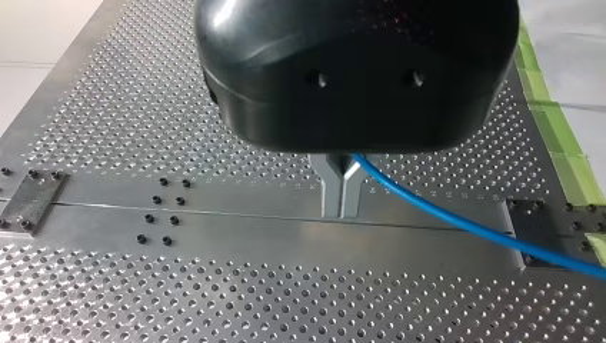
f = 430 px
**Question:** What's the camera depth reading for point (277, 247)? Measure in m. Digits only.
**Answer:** 0.514

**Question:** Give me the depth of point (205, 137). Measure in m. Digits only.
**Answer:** 0.632

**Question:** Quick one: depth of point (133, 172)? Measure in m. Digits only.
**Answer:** 0.586

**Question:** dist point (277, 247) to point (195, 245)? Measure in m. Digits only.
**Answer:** 0.098

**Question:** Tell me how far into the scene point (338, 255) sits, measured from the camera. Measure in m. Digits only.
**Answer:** 0.509

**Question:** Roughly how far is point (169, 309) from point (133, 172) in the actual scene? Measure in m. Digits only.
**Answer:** 0.214

